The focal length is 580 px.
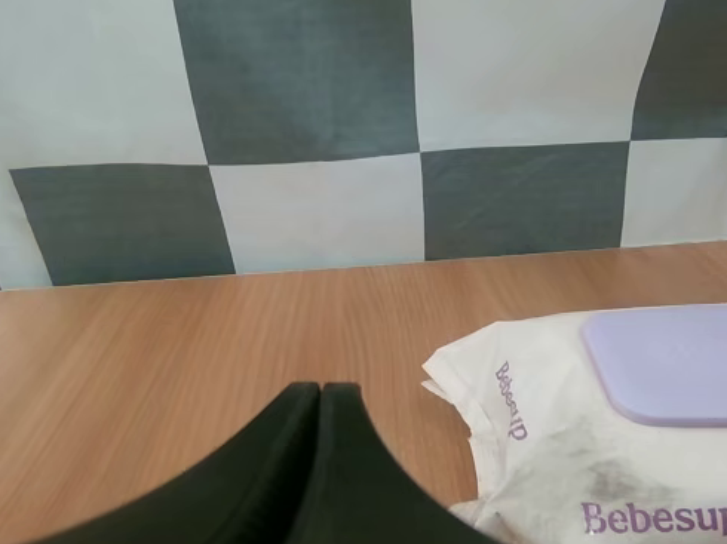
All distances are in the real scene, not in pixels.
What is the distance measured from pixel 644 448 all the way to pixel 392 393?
0.158 metres

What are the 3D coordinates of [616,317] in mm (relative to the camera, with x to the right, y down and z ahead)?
(111, 20, 249)

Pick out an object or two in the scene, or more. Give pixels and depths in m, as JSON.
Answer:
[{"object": "pack", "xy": [643, 494], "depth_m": 0.191}]

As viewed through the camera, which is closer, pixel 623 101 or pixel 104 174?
pixel 623 101

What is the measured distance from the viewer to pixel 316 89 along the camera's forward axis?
0.394 meters

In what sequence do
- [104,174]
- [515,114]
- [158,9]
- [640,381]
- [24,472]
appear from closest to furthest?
1. [640,381]
2. [24,472]
3. [158,9]
4. [515,114]
5. [104,174]

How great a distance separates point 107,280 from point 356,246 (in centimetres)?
20.9

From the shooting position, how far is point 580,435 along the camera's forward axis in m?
0.207

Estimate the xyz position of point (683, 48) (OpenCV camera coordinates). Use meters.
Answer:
(0.206, -0.145, 0.358)

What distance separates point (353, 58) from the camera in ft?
1.259

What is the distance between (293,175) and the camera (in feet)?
1.393

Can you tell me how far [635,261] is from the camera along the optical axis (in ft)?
1.399

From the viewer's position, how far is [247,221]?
44.5 centimetres

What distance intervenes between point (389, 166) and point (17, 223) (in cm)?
29.6

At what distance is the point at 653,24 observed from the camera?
348 millimetres

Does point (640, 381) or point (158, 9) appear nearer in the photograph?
point (640, 381)

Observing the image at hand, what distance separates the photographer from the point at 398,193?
0.430m

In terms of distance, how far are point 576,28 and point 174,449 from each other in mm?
346
